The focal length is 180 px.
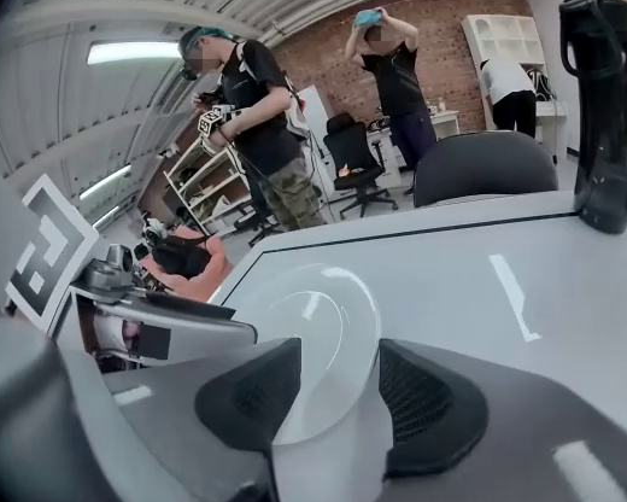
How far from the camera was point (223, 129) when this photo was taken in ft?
2.029

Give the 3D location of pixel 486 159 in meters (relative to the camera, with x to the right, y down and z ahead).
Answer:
(0.467, -0.256, 0.336)

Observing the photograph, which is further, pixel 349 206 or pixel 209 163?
pixel 209 163

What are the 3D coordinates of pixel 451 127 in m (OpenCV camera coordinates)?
(1.568, -1.477, 1.515)

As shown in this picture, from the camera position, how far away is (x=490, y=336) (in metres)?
0.071

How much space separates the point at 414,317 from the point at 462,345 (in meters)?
0.036

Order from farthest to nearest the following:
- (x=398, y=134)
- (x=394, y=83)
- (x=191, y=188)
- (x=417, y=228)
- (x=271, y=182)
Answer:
(x=191, y=188), (x=398, y=134), (x=394, y=83), (x=271, y=182), (x=417, y=228)

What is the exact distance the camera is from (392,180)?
214.0cm

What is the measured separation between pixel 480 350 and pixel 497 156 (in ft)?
1.857

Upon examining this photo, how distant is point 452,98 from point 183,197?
502.9cm

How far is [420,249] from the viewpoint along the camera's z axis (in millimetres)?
149

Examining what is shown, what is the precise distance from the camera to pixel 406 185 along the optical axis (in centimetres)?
198.0

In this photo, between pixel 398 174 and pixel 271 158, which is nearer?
pixel 271 158

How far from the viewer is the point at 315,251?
232mm

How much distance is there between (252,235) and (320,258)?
303.9 cm

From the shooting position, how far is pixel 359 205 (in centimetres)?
211.5

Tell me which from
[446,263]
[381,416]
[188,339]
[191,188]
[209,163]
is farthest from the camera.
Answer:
[191,188]

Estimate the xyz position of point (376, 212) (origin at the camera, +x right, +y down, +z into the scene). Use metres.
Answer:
(0.654, -0.399, 1.796)

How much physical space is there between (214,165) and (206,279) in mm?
2417

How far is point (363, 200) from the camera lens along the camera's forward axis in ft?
5.999

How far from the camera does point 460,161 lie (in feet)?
1.264

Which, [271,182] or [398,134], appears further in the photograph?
[398,134]

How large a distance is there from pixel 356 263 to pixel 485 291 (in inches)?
4.53
